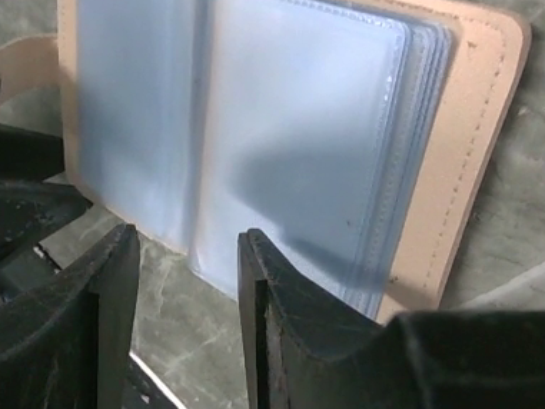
Pixel (x=468, y=39) has a depth from the camera of 11.5cm.
Comparing how far pixel (x=50, y=163) and pixel (x=97, y=10) are from the camera, the nearer is pixel (x=97, y=10).
Pixel (x=295, y=339) sits 7.5cm from the camera.
Between pixel (x=273, y=166) and pixel (x=392, y=146), the object deeper in the scene is pixel (x=273, y=166).
Between pixel (x=295, y=339) and pixel (x=97, y=10), the distance is 14.5cm.
Looking through the camera, pixel (x=391, y=233) is about 14.2cm away.
The distance separating pixel (x=273, y=166) and pixel (x=391, y=233) is roughly 3.5cm.
